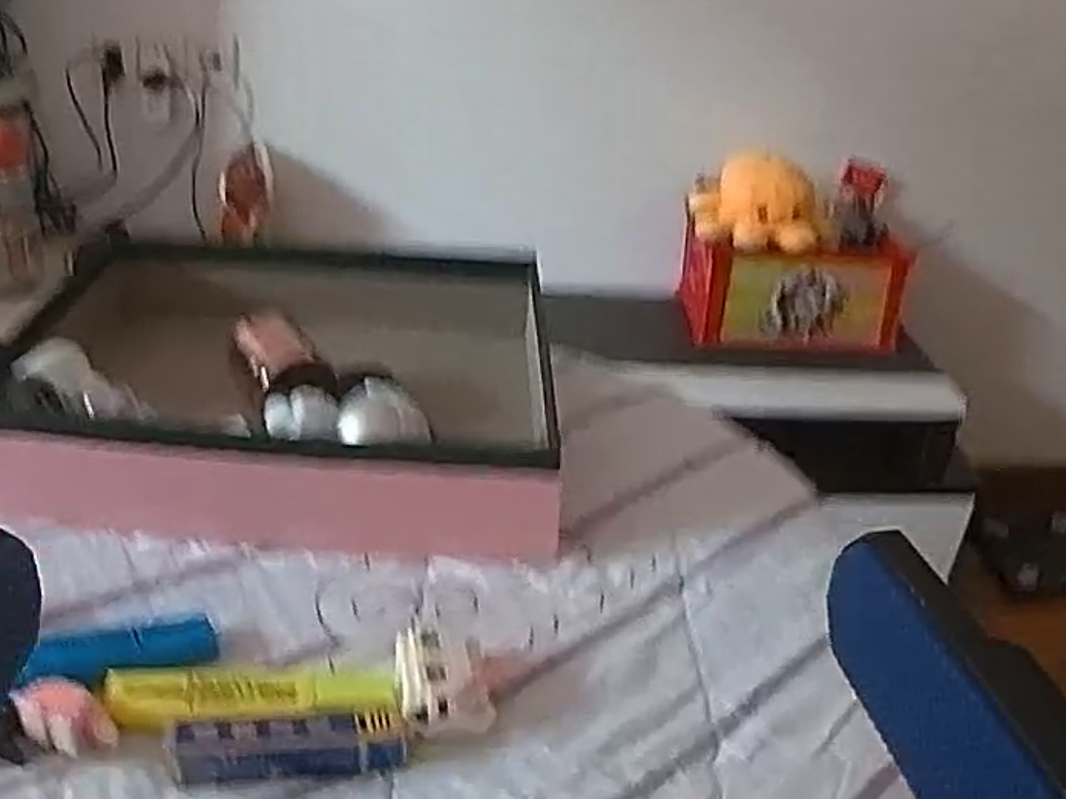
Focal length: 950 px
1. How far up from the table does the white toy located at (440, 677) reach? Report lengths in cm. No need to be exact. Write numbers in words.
Two centimetres
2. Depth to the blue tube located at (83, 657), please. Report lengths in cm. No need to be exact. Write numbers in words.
Thirty centimetres
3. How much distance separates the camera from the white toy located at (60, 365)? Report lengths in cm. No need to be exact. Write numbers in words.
Forty-four centimetres
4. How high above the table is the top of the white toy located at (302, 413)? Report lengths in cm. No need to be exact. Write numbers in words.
Five centimetres
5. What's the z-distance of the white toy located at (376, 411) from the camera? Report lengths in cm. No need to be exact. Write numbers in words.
Forty centimetres
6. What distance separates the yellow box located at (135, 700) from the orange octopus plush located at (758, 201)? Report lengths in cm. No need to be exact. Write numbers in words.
One hundred fifteen centimetres
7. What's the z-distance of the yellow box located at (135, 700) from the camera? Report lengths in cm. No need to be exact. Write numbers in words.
Twenty-nine centimetres
